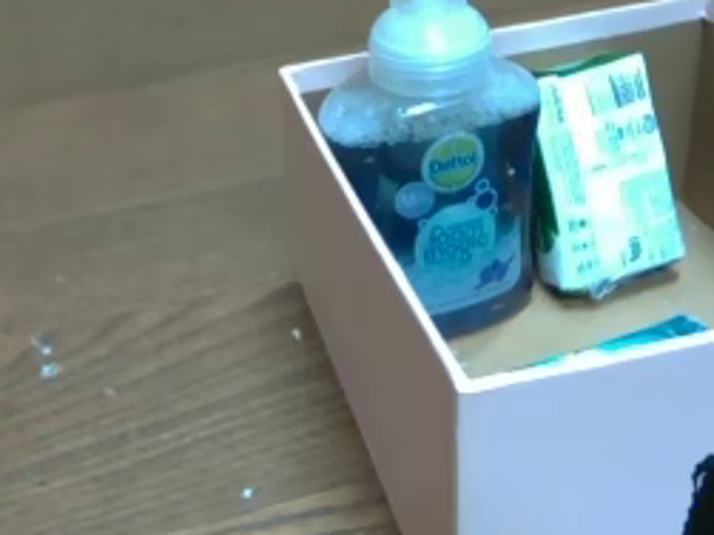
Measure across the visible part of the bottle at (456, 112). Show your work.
Physical span ≈ 7.5 cm
Edges: (323, 106), (536, 117)
Apparent span = sqrt((536 - 323)^2 + (117 - 106)^2) = 213 px
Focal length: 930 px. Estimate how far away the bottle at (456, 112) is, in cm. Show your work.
Depth = focal length * physical span / apparent span = 930 * 7.5 / 213 = 32.7 cm
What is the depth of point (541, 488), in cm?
21.9
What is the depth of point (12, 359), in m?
0.39
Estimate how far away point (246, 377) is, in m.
0.36
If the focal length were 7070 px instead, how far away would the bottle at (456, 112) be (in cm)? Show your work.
Depth = focal length * physical span / apparent span = 7070 * 7.5 / 213 = 248.9 cm
